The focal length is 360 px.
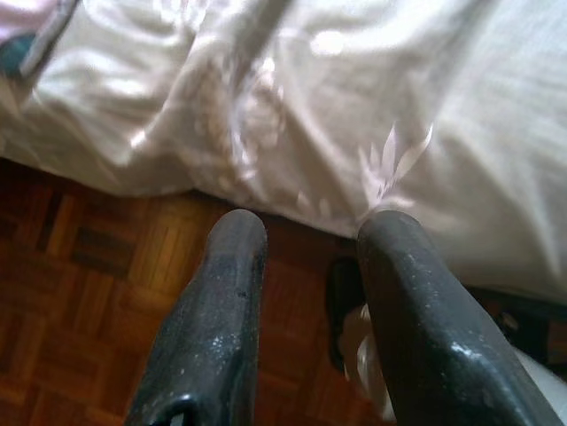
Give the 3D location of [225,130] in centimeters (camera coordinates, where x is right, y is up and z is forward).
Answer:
(-3.6, 4.7, 20.5)

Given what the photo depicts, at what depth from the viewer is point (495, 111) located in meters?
0.18

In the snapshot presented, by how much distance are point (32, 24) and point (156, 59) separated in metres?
0.08

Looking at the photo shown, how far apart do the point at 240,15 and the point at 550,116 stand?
0.16m

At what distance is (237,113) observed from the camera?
20.1cm

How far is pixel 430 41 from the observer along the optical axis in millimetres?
178

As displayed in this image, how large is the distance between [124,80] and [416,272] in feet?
0.65

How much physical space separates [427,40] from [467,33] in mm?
19

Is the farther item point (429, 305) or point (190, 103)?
point (190, 103)

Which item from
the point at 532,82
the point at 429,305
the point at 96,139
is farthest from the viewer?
the point at 96,139

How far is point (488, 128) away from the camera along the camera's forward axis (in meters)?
0.18

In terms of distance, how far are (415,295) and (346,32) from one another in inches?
6.28

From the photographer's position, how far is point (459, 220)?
0.20 meters

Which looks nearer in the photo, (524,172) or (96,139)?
(524,172)

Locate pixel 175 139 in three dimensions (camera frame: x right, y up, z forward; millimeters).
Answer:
(-68, 44, 218)

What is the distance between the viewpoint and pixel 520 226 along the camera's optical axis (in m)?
0.19

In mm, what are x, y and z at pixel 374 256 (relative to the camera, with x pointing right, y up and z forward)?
(21, -10, 87)

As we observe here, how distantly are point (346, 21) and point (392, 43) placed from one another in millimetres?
25

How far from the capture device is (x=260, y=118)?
199 mm

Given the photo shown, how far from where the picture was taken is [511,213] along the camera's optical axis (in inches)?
7.42

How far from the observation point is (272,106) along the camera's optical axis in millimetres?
195

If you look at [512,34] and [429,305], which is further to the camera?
[512,34]

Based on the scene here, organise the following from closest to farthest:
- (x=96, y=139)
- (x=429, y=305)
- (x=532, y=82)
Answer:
(x=429, y=305) < (x=532, y=82) < (x=96, y=139)
